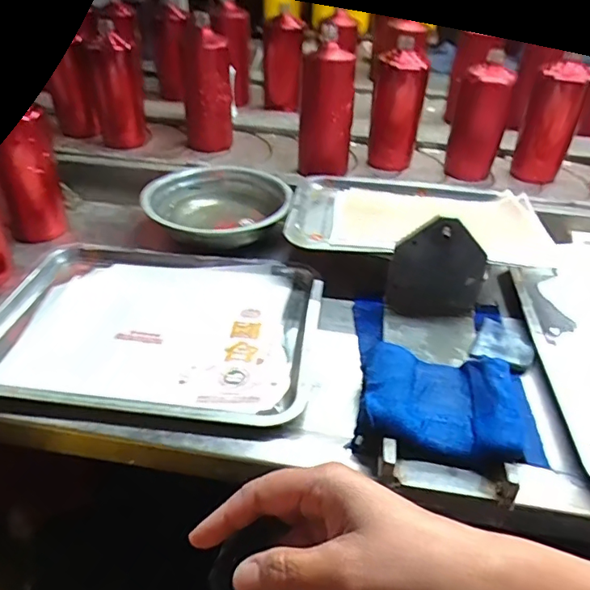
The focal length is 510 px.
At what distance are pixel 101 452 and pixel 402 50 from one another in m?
0.741

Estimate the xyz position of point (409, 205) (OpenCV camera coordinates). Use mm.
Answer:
(160, -125, 717)

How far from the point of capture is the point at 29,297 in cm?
58.6

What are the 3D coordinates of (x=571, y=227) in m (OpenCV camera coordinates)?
(0.400, -0.098, 0.742)

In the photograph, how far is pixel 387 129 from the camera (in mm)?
854

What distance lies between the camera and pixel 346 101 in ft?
2.552

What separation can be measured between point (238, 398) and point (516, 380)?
0.272 m

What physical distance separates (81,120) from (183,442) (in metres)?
0.760

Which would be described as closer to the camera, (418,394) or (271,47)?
(418,394)

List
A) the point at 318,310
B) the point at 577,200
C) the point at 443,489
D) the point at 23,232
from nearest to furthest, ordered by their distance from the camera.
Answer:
the point at 443,489 → the point at 318,310 → the point at 23,232 → the point at 577,200

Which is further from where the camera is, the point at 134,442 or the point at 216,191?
the point at 216,191

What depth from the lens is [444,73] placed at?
1261 millimetres

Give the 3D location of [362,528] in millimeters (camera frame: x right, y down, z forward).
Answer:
(32, 112, 246)

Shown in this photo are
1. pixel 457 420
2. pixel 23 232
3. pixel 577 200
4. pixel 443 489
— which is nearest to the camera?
pixel 443 489

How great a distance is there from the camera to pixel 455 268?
544mm

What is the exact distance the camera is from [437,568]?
236 mm

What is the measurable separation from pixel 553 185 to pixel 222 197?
0.558m

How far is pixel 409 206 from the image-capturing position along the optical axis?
0.719 meters

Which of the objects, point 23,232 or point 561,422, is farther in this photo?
point 23,232

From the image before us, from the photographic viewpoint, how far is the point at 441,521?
260 mm

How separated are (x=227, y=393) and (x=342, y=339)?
143 mm

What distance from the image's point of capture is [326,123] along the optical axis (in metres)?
0.799

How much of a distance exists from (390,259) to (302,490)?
34.7 centimetres
